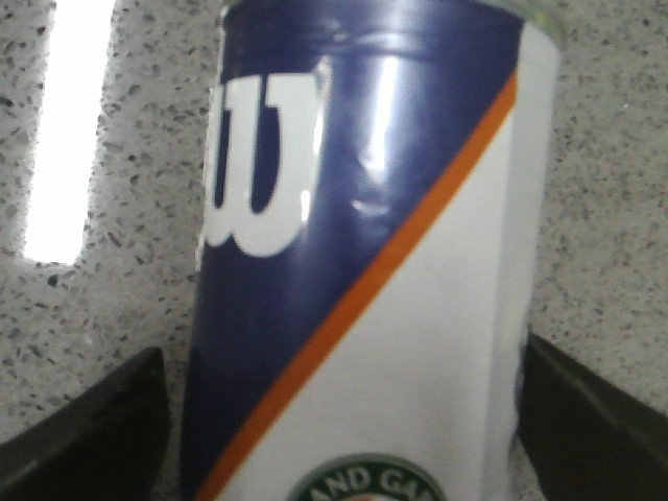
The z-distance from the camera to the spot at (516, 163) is 0.083 m.
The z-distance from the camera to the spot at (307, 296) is 0.078 m.
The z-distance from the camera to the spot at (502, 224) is 0.083 m.
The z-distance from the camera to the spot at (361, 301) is 0.078 m.
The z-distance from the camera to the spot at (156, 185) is 0.139 m.
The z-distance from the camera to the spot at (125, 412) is 0.085 m.
